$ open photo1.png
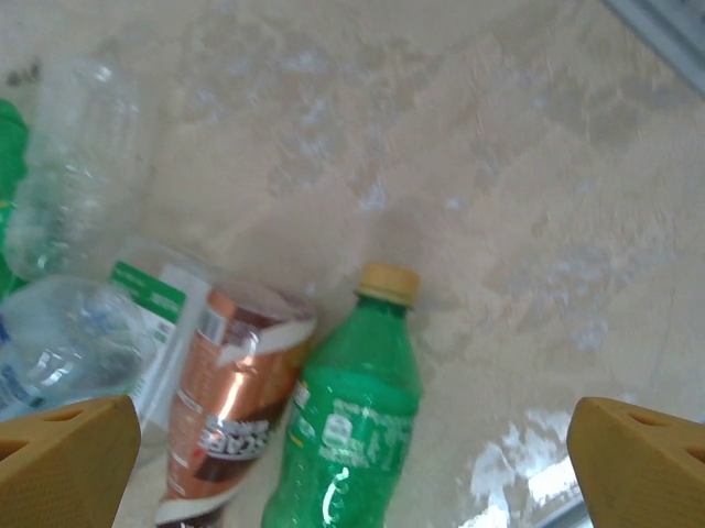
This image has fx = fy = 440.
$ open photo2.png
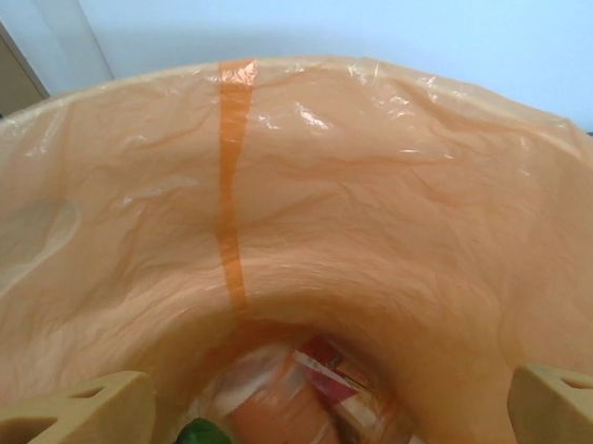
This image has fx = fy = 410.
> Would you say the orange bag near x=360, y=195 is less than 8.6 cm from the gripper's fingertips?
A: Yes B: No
B
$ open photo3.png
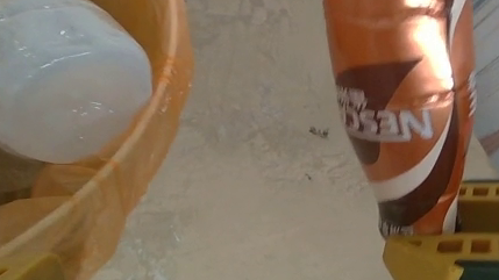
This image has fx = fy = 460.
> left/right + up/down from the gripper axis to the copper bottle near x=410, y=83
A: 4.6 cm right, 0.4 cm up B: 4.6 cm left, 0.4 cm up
A
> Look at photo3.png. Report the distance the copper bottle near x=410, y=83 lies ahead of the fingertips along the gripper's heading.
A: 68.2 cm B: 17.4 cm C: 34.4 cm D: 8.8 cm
D
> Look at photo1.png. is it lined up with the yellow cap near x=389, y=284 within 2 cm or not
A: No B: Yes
A
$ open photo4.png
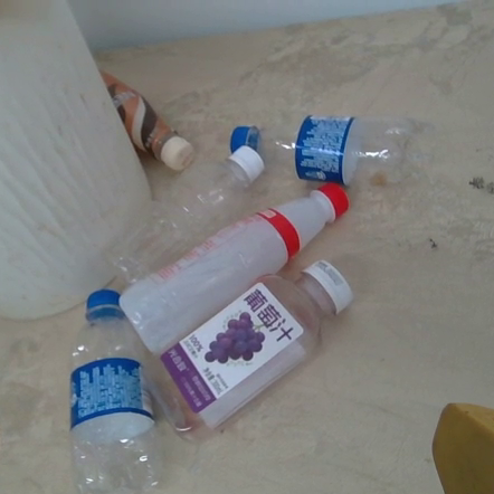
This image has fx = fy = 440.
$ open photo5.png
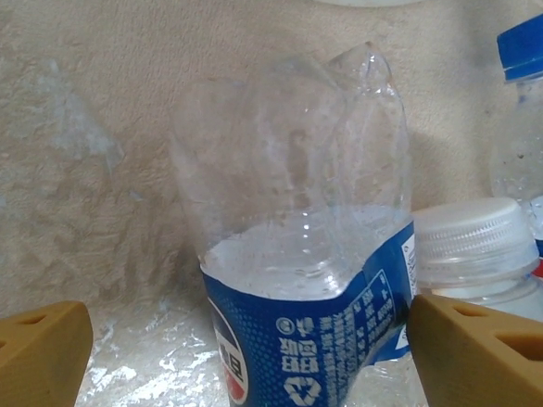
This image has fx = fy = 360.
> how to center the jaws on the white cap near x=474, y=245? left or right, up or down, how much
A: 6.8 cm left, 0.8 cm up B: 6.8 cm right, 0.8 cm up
B
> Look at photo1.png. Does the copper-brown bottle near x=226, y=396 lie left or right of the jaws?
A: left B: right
A
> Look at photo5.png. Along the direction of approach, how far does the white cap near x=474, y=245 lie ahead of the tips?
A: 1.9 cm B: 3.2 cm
A
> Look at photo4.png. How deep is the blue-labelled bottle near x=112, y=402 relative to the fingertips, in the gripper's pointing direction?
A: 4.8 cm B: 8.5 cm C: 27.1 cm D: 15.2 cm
D
